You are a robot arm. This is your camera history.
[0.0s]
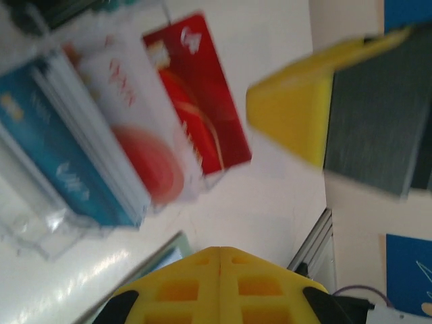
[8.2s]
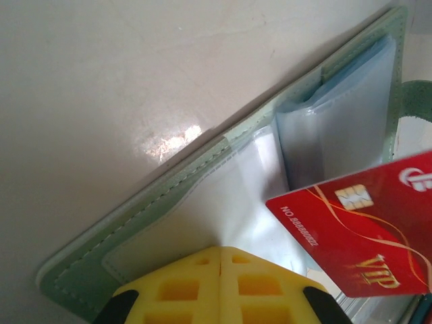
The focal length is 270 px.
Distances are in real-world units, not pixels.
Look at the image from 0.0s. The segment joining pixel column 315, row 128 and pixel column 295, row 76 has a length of 22 mm.
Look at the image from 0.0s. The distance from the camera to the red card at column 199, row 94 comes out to 140 mm.
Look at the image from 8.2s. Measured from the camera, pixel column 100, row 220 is 65 mm away.
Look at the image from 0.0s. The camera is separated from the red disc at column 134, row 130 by 129 mm.
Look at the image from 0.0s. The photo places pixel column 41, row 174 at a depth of 141 mm.
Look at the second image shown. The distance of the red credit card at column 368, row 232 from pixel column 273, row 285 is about 41 mm.
